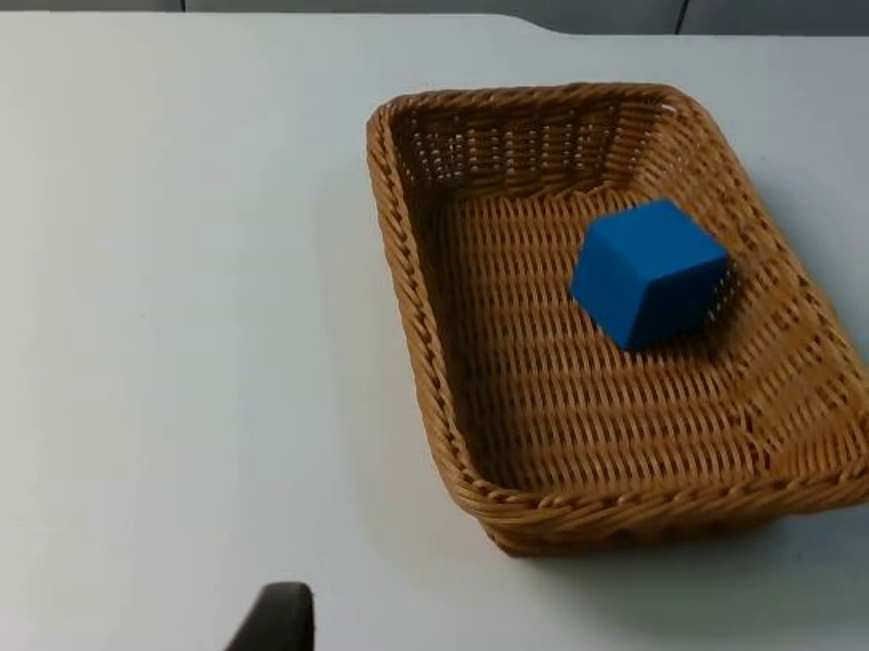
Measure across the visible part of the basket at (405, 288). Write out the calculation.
Physical size ≈ 19.8 cm
Edges: (409, 344), (800, 267)
Size in the image = √((800 − 409)² + (344 − 267)²) = 399 px
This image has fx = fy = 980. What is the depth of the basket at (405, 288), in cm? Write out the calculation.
Depth = focal length × physical size ÷ size in the image = 980 × 19.8 ÷ 399 = 48.6 cm
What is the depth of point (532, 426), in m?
0.488
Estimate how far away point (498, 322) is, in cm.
53.5
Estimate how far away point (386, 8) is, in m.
0.811
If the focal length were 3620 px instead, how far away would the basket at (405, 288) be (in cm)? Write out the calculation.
Depth = focal length × physical size ÷ size in the image = 3620 × 19.8 ÷ 399 = 179.6 cm
